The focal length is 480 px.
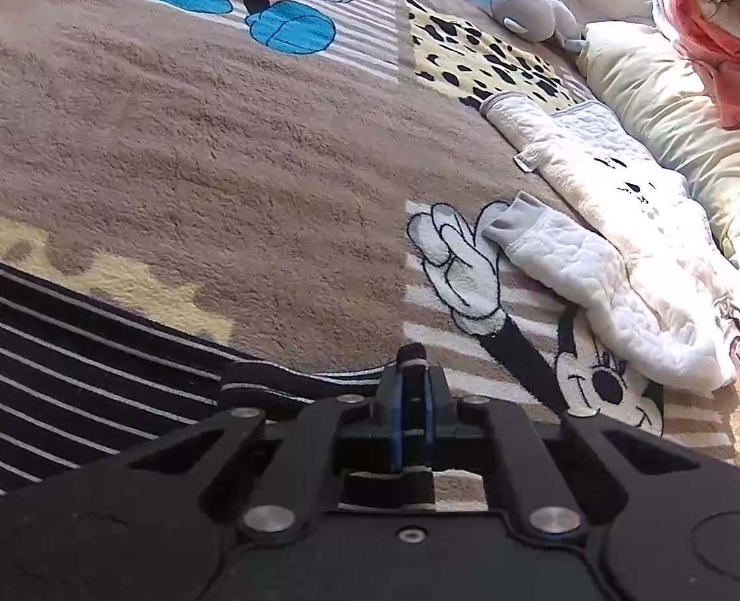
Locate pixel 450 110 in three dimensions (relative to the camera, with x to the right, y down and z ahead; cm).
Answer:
(6.8, -16.5, 39.4)

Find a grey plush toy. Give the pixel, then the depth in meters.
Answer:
(527,10), 0.639 meters

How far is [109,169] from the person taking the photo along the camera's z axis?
0.212m

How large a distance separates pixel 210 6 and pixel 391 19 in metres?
0.215

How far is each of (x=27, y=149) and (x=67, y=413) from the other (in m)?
0.143

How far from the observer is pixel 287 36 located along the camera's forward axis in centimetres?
36.1

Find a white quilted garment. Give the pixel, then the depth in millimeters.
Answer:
(605, 250), 326 millimeters

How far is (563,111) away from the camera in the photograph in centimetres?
47.7

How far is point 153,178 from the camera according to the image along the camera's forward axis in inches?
8.71

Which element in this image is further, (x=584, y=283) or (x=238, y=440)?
(x=584, y=283)

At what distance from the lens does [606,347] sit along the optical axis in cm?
29.4

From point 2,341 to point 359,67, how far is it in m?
0.340

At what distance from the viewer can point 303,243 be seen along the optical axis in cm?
24.1

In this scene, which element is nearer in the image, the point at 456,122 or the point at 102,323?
the point at 102,323

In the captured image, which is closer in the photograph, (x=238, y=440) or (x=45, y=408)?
(x=238, y=440)

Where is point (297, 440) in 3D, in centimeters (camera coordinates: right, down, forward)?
(-1.4, 2.6, 8.7)

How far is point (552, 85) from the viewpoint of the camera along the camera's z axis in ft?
1.933

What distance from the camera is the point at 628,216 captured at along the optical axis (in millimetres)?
356

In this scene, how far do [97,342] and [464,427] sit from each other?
0.138 meters
